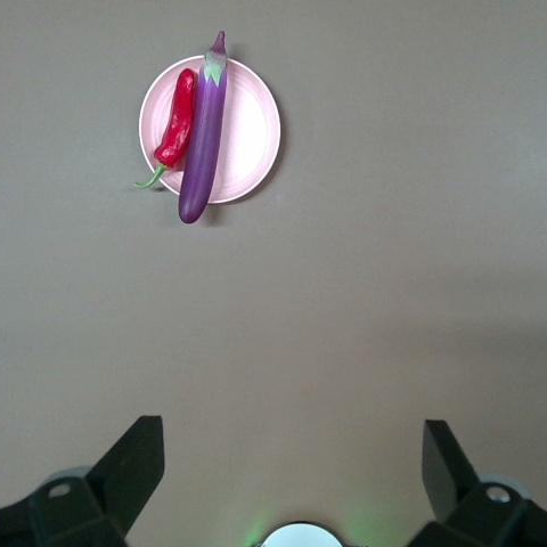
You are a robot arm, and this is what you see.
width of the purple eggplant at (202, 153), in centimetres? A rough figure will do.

4cm

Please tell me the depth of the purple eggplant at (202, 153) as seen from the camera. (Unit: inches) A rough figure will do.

23in

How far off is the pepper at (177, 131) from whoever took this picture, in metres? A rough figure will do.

0.59m

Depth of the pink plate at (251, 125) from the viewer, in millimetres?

623mm

